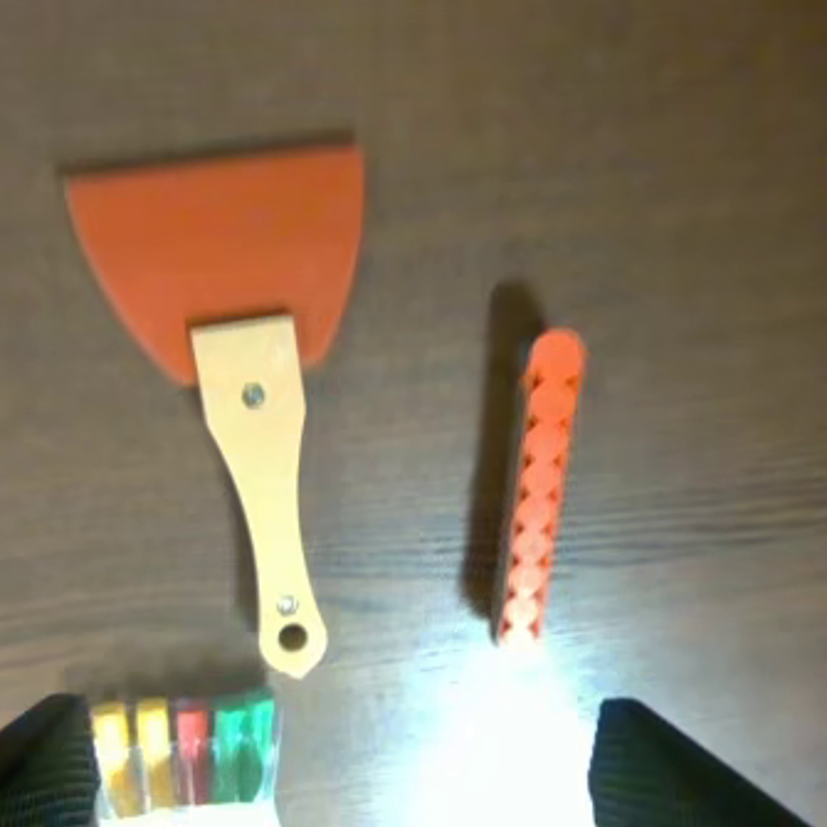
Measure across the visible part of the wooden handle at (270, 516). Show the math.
Physical size ≈ 13.0 cm
Opposite edges: (241, 321), (294, 677)
Size in the image = sqrt((294 - 241)^2 + (677 - 321)^2) = 360 px
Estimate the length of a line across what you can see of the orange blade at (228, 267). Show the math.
Physical size ≈ 8.6 cm
Opposite edges: (100, 283), (355, 253)
Size in the image = sqrt((355 - 100)^2 + (283 - 253)^2) = 257 px
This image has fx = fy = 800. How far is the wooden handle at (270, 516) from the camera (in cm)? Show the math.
Distance from the camera = focal length * physical size / size in the image = 800 * 13.0 / 360 = 28.9 cm
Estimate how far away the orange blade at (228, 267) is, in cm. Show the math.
Distance from the camera = focal length * physical size / size in the image = 800 * 8.6 / 257 = 26.8 cm
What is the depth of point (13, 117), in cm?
25.9
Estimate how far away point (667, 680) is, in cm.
33.2
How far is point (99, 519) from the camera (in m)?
0.286
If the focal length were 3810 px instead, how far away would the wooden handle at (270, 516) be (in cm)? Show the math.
Distance from the camera = focal length * physical size / size in the image = 3810 * 13.0 / 360 = 137.6 cm
